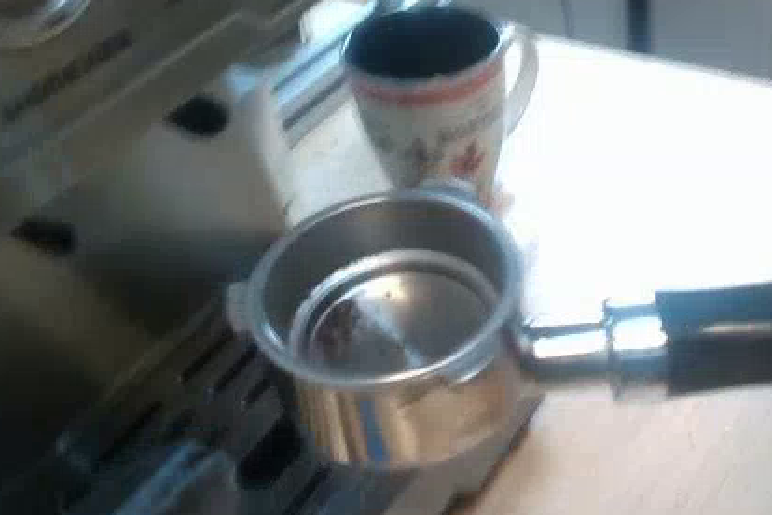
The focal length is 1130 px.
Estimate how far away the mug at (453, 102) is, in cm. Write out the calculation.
Real size ≈ 7.9 cm
Edge pixels: (355, 100), (508, 104)
Apparent size = sqrt((508 - 355)^2 + (104 - 100)^2) = 153 px
Distance = focal length * real size / apparent size = 1130 * 7.9 / 153 = 58.3 cm
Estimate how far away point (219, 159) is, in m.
0.472
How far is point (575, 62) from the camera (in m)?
0.738
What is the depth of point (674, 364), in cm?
30.0
